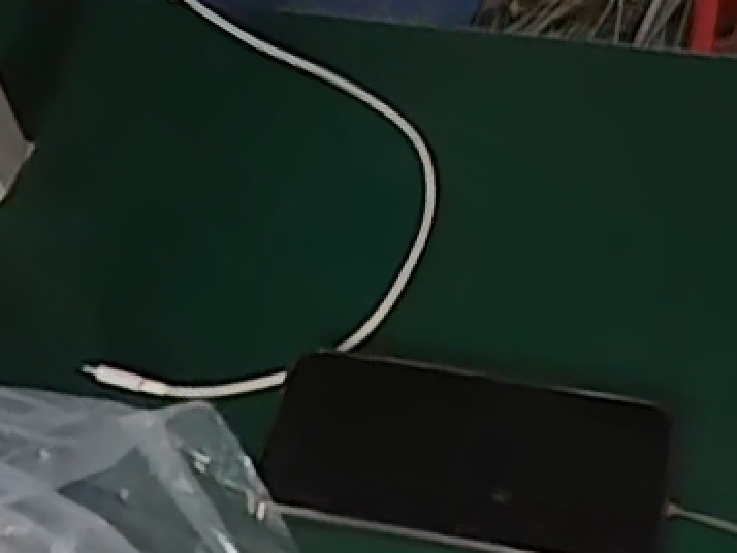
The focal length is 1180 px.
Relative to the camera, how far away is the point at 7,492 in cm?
43.5

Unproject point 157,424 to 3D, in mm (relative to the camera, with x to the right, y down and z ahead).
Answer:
(-77, 55, 445)

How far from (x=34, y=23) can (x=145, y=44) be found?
0.176 ft

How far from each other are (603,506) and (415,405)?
0.285ft

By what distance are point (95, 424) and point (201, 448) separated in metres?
0.039

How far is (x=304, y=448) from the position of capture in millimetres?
471

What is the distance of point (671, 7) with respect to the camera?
1517mm

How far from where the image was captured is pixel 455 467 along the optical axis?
0.465m

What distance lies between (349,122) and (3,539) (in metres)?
0.268

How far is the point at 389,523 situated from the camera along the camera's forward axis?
1.484ft

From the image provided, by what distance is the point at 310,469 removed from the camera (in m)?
0.466

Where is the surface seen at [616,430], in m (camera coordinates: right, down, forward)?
(0.100, 0.062, 0.466)

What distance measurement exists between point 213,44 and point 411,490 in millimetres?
275

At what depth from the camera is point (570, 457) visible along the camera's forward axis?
462 mm

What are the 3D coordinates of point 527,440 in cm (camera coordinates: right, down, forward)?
(6.4, 6.6, 46.7)

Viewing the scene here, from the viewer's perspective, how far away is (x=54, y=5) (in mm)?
610

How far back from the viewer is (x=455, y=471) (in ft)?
1.523

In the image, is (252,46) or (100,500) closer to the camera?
(100,500)

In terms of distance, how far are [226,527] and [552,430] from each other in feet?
0.440
